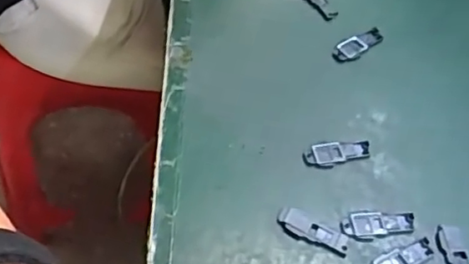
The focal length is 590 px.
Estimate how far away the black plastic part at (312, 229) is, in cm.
33.1
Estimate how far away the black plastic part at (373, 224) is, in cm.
33.2
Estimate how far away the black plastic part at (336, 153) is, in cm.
36.0
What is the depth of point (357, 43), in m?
0.416
